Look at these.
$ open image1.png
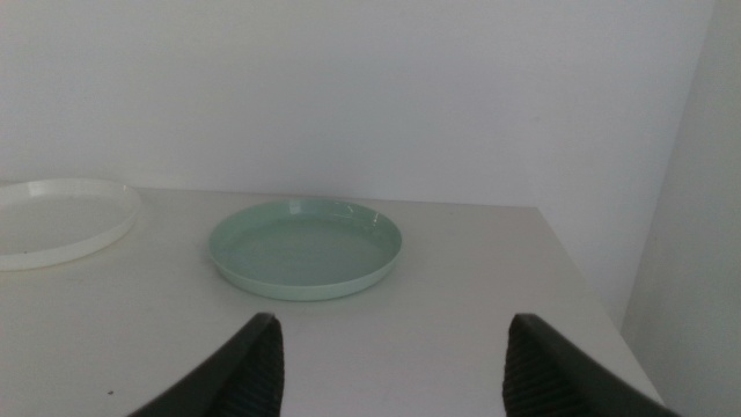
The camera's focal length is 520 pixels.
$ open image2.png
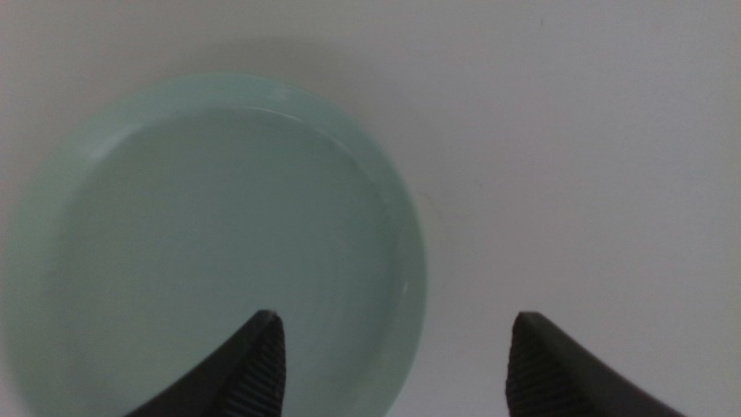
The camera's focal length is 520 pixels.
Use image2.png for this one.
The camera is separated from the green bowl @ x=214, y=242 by 24.8 cm.
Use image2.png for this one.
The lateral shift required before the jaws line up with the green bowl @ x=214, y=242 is 8.0 cm left.
